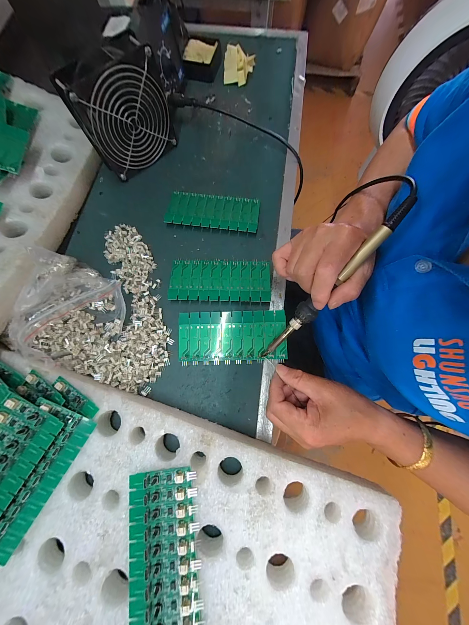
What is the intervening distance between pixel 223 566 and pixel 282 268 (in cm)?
30.0

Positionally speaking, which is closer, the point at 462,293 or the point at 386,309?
the point at 462,293

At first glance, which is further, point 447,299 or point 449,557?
point 449,557

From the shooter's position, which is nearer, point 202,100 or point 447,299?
point 447,299

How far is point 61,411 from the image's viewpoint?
0.714 ft

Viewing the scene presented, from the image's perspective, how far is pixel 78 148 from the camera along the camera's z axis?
1.043ft

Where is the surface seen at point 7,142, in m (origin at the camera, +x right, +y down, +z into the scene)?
(-0.289, -0.217, 0.266)

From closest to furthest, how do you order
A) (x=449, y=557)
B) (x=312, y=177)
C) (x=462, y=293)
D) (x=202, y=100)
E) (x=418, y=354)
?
1. (x=462, y=293)
2. (x=418, y=354)
3. (x=202, y=100)
4. (x=449, y=557)
5. (x=312, y=177)

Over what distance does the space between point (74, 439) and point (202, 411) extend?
0.440ft

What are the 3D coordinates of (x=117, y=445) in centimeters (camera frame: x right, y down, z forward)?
(-12.5, 14.1, 22.2)

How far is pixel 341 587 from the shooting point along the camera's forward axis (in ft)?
0.620

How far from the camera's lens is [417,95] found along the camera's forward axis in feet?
1.332

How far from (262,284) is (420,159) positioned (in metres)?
0.208

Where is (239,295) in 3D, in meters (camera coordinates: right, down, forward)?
(0.006, -0.023, 0.283)

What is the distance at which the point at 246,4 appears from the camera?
52.7 centimetres

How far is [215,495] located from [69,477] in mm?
152

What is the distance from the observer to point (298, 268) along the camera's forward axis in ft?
0.705

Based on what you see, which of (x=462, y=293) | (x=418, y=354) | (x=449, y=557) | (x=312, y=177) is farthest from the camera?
(x=312, y=177)

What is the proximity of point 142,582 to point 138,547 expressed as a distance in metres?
0.026

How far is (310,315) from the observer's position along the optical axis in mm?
223

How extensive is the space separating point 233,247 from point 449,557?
4.700 ft

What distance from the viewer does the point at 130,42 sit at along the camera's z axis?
250 mm

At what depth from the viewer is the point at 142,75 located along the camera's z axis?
25.8 cm
